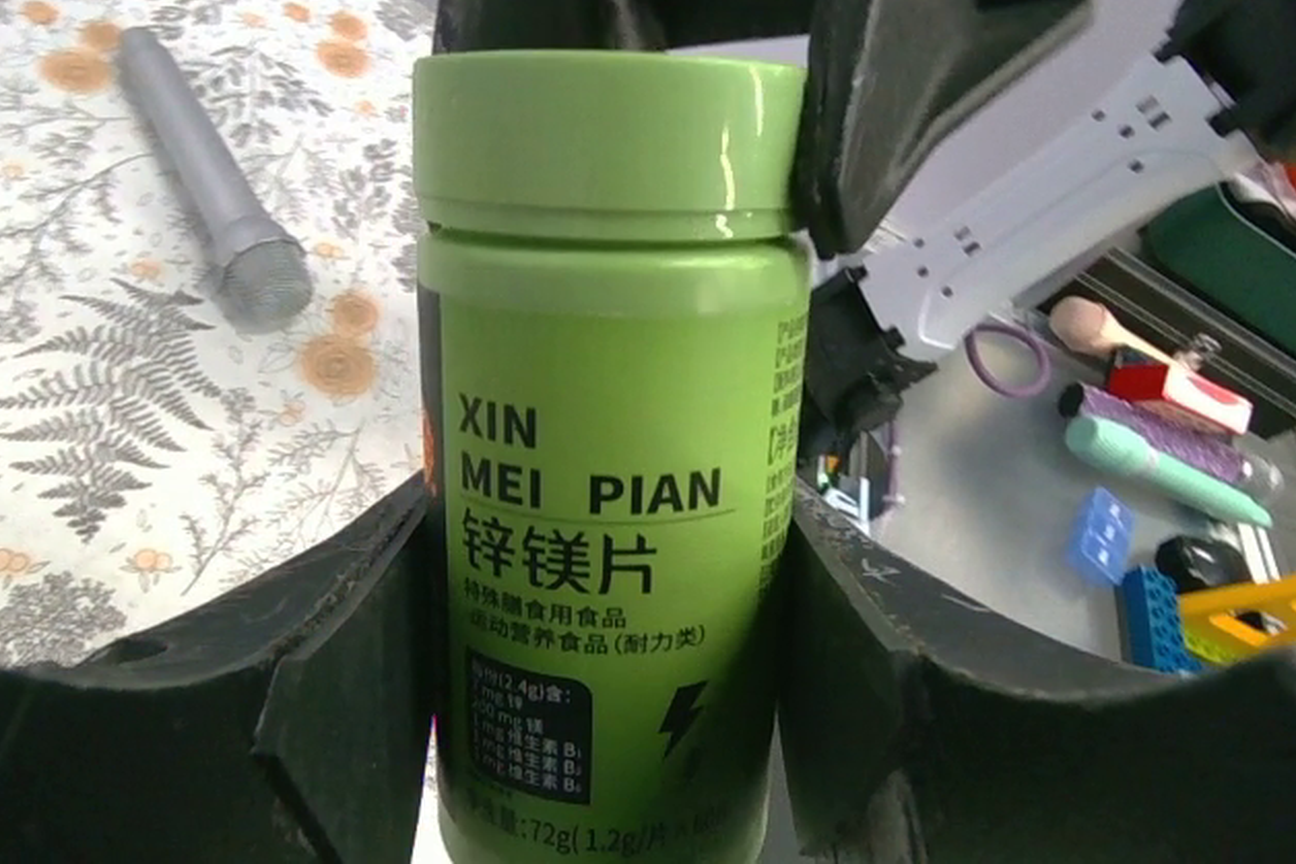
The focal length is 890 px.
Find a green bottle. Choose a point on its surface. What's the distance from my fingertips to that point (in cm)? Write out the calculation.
Where the fingertips would meet: at (606, 490), depth ≈ 14.9 cm
Green bottle: at (611, 256), depth ≈ 9.6 cm
Forward = object depth − fingertip depth = 9.6 − 14.9 = -5.3 cm
Right of the fingertips ≈ 0.1 cm
Down from the fingertips ≈ -3.2 cm
Straight-line distance = √(forward² + right² + down²) = √((-5.3)² + 0.1² + (-3.2)²) = 6.2 cm
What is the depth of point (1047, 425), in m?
0.800
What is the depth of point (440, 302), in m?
0.105
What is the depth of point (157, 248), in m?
0.525
